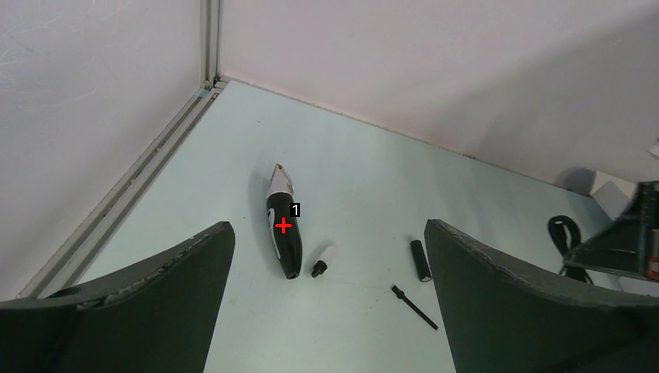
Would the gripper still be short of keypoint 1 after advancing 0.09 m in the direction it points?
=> Yes.
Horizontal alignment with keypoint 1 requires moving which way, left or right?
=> Left.
